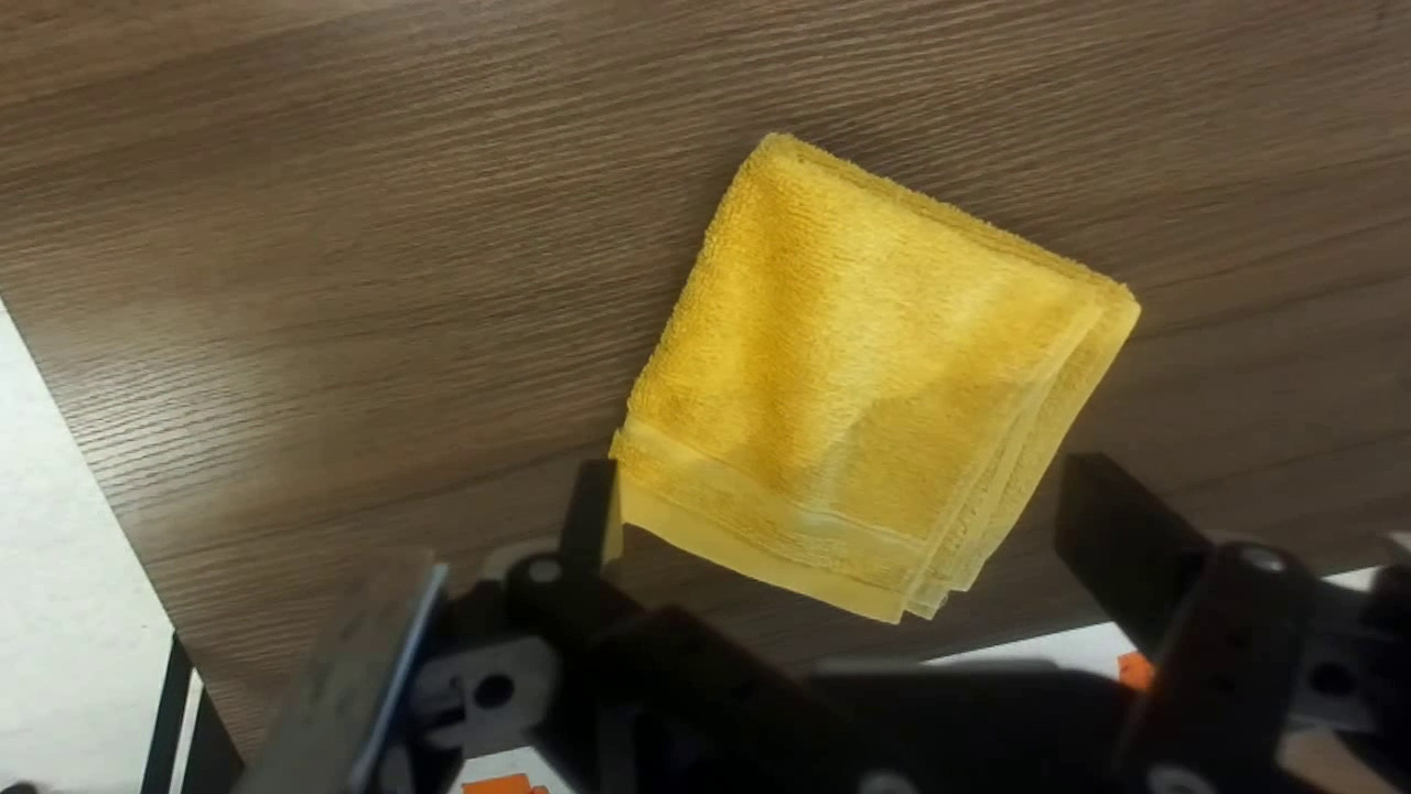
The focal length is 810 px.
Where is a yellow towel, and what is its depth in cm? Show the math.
Location: (871, 363)
Opposite edges: (778, 587), (952, 207)
Size in the image = √((952 − 778)² + (587 − 207)²) = 418 px
Actual size ≈ 18.2 cm
Distance = focal length × actual size / size in the image = 810 × 18.2 / 418 = 35.3 cm
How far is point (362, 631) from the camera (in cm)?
10.0
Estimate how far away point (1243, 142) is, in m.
0.32
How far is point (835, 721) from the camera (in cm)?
7.9
